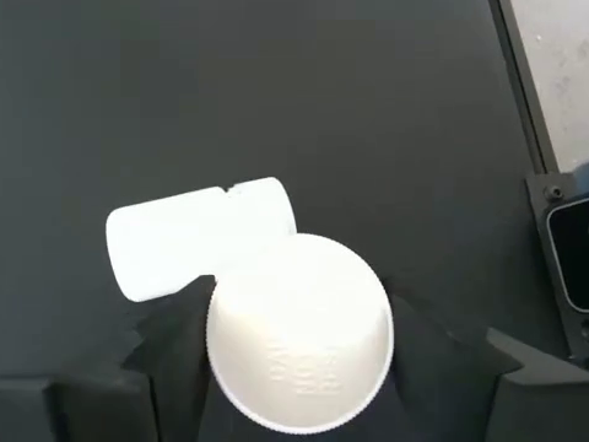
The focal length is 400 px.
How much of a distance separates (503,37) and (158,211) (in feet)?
0.63

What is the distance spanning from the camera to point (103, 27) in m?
0.17

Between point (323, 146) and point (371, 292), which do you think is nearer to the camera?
point (371, 292)

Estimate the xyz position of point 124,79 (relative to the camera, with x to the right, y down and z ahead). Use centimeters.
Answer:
(-7.4, -6.2, 16.8)

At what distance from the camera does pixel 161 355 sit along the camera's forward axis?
6.2cm

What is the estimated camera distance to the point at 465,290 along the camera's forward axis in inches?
6.86

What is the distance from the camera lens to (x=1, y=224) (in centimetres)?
14.4

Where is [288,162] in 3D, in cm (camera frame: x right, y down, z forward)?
(-0.3, -2.5, 17.3)

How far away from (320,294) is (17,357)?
118mm

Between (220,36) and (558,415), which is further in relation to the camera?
(220,36)

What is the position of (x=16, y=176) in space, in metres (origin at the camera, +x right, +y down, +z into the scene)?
(-0.112, -0.018, 0.150)

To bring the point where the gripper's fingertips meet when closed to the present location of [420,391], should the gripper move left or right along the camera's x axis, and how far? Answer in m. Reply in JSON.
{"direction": "right", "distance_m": 0.025}

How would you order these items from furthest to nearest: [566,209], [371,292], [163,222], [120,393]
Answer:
[566,209]
[163,222]
[371,292]
[120,393]

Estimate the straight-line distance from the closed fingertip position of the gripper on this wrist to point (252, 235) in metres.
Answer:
0.03

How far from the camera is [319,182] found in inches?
6.82

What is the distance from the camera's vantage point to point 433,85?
19.6 cm

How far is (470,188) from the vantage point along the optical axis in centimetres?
18.6

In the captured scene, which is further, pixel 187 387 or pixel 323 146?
pixel 323 146

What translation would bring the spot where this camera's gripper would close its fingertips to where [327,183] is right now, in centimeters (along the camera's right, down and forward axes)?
(1.3, -3.6, 6.4)

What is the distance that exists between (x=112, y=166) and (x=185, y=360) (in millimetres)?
112

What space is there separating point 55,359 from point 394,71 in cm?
19.0

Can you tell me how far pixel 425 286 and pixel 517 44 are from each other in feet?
0.45

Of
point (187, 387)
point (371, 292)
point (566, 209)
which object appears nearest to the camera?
point (187, 387)

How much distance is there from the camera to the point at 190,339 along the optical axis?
0.247 feet

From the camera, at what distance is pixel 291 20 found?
190mm

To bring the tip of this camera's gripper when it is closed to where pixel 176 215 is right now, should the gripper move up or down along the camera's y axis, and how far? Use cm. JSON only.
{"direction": "up", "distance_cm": 2.2}

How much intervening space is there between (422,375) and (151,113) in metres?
0.14
